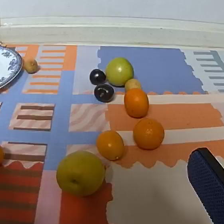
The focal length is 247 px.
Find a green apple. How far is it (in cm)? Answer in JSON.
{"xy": [120, 71], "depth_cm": 40.1}
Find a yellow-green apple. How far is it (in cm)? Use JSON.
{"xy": [81, 173], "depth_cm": 22.4}
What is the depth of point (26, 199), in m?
0.236
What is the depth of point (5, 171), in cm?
26.6
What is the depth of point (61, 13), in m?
0.564
